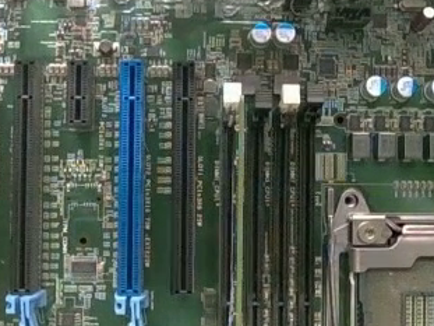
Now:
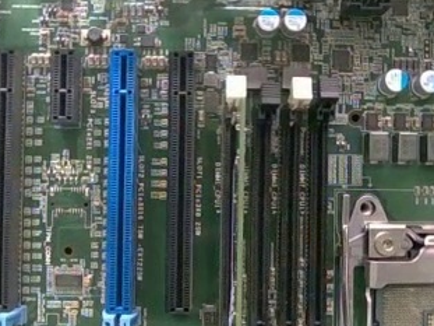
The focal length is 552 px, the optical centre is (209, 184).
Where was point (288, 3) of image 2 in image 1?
[279, 17]
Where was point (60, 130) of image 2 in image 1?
[75, 133]
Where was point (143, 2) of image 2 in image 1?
[148, 17]
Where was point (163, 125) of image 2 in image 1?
[168, 127]
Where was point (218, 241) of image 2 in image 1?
[217, 231]
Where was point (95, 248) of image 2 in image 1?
[107, 238]
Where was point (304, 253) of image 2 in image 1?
[295, 242]
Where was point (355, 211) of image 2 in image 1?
[339, 204]
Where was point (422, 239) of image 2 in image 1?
[400, 228]
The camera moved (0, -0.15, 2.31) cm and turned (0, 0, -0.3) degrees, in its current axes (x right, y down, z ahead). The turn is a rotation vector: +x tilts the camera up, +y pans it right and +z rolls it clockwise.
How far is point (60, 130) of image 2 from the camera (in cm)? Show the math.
Same point in image 1: (75, 133)
Lens distortion: small
With the camera's turn undone = (75, 133) rotated by (0, 0, 0.3) degrees = (75, 132)
Parallax in x = 75 - 60 = 15 px
Pixels from centre = 75 - 209 = -134 px
Depth = (focal length * move right - pixels from centre * move ahead) / parallax = (552 * 0 - (-134) * 2.31) / 15 = (0 - (-309.54)) / 15 = 309.54 / 15 = 20.6 cm
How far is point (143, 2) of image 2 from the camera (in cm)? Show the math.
Same point in image 1: (148, 17)
Lens distortion: small
With the camera's turn undone = (148, 17) rotated by (0, 0, 0.3) degrees = (149, 17)
Parallax in y = 17 - 2 = 15 px
Pixels from centre = 17 - 184 = -167 px
Depth = (focal length * move down - pixels from centre * move ahead) / parallax = (552 * (-0.15) - (-167) * 2.31) / 15 = (-82.8 - (-385.77)) / 15 = 302.97 / 15 = 20.2 cm
